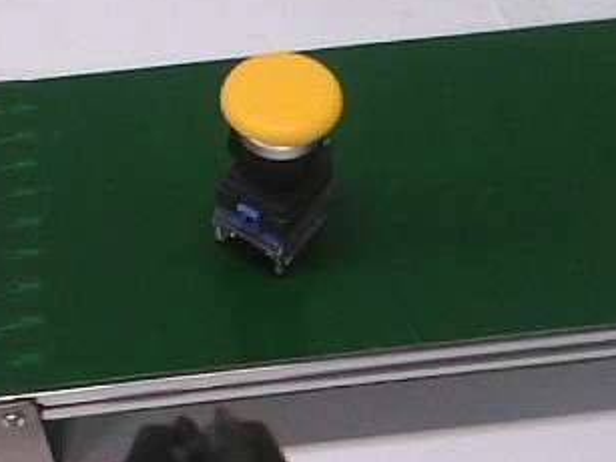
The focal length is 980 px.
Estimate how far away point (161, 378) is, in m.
0.336
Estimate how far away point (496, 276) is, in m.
0.354
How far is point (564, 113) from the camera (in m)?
0.398
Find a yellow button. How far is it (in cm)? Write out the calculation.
Pixel: (281, 97)
Endpoints: (221, 99), (342, 99)
Apparent size = 342 − 221 = 121 px
Actual size ≈ 3.7 cm
Distance from the camera = focal length × actual size / apparent size = 980 × 3.7 / 121 = 30.0 cm
